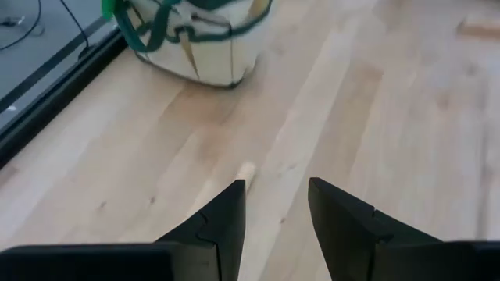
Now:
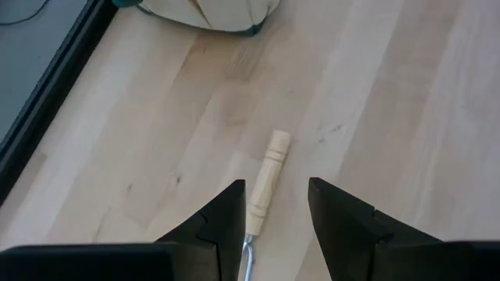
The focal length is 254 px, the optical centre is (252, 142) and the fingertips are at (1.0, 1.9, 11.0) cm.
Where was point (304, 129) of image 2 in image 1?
[265, 166]
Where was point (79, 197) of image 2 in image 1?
[47, 211]
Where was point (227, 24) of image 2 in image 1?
[213, 76]
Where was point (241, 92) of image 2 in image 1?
[217, 132]
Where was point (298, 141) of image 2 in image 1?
[260, 176]
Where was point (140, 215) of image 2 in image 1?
[110, 232]
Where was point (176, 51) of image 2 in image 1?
[165, 94]
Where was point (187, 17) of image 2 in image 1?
[179, 67]
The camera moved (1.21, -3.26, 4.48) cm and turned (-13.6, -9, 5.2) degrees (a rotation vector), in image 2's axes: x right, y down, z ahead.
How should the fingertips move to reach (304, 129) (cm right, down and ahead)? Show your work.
Same point in image 1: (265, 166)
Lens distortion: small
With the camera's turn undone = (265, 166) rotated by (13.6, 9, -5.2) degrees = (305, 102)
Shift in y = 102 − 129 = -27 px
Pixels from centre = 102 − 142 = -40 px
Depth = (focal length × move down − pixels from centre × move ahead) ÷ shift = (254 × (-3.26) − (-40) × 4.48) ÷ (-27) = (-828.04 − (-179.2)) ÷ (-27) = -648.84 ÷ (-27) = 24.0 cm
Right of the camera = (x − centre x) × depth ÷ focal length = (304 − 252) × 24.0 ÷ 254 = 4.9 cm
Down from the camera = (y − centre y) × depth ÷ focal length = (129 − 142) × 24.0 ÷ 254 = -1.2 cm
From the fingertips = (right, down, depth) − fingertips = (4.9, -1.2, 24.0) − (1.0, 1.9, 11.0) = (3.9, -3.1, 13.0) cm
Would closing now pinch that exact spot? no
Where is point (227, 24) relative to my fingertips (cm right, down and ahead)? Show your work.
Same point in image 1: (213, 76)
Lens distortion: small
With the camera's turn undone = (213, 76) rotated by (13.6, 9, -5.2) degrees = (242, 10)
Shift in x = 242 − 227 = 15 px
Pixels from centre = 242 − 252 = -10 px
Depth = (focal length × move right − pixels from centre × move ahead) ÷ shift = (254 × 1.21 − (-10) × 4.48) ÷ 15 = (307.34 − (-44.8)) ÷ 15 = 352.14 ÷ 15 = 23.5 cm
Right of the camera ≈ -2.3 cm
Down from the camera ≈ -11.1 cm
From the fingertips = (right, down, depth) − fingertips = (-2.3, -11.1, 23.5) − (1.0, 1.9, 11.0) = (-3.3, -13.0, 12.5) cm
Would closing now pinch that exact spot? no
